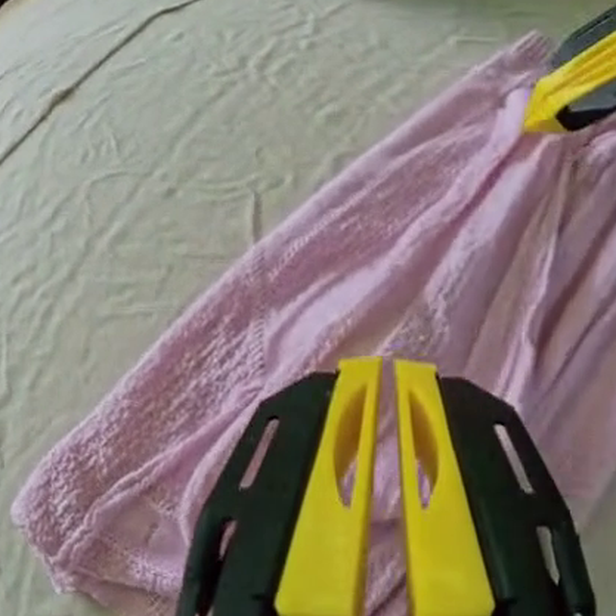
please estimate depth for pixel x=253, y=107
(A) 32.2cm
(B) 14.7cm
(A)
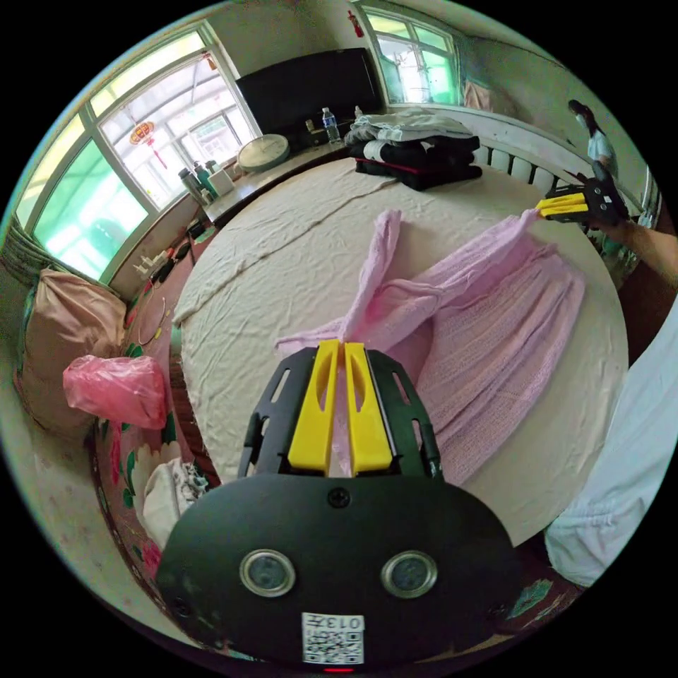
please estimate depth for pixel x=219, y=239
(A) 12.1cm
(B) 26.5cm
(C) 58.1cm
(C)
